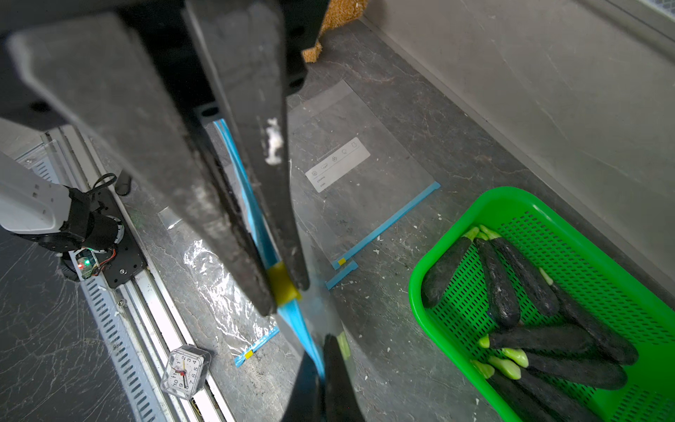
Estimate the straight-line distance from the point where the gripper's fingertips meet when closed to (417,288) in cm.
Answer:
28.4

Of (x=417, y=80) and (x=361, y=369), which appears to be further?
(x=417, y=80)

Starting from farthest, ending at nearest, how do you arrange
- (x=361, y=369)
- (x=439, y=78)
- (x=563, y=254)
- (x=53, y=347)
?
(x=439, y=78) > (x=53, y=347) > (x=563, y=254) > (x=361, y=369)

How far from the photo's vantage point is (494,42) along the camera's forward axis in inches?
17.32

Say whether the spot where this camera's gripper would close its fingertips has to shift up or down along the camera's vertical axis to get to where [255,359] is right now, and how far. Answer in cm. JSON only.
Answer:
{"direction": "down", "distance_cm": 18.6}

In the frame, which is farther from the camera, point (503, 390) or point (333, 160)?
point (333, 160)

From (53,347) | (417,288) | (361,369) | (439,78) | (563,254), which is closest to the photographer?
(361,369)

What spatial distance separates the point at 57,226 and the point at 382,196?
0.53m

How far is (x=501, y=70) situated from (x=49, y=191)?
30.56 inches

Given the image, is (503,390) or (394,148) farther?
(394,148)

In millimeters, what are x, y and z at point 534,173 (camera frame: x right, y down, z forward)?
(432, -73, 486)

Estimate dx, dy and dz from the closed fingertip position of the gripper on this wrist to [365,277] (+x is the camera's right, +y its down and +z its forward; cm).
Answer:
(7.4, 6.3, 34.3)

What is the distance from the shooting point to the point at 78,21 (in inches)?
1.71

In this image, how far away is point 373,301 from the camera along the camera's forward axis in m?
0.42

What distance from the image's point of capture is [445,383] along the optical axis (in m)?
0.39

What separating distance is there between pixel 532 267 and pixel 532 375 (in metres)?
0.15

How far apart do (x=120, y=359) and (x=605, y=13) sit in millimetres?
888

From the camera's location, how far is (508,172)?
48.7 cm

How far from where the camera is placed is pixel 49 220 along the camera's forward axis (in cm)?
32.9

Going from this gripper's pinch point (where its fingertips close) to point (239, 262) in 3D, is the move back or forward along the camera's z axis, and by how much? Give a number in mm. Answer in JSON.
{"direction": "back", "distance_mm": 29}

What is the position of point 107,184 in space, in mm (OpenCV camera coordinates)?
(-454, -52, 493)

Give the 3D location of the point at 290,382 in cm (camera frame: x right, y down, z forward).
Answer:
(-5.8, 26.5, 39.4)

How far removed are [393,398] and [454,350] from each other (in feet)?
0.47

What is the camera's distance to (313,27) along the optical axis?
2.99 inches

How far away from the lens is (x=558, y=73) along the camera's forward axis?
39.2cm

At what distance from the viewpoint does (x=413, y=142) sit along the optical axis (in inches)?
20.16

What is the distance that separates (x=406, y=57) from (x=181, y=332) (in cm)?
73.3
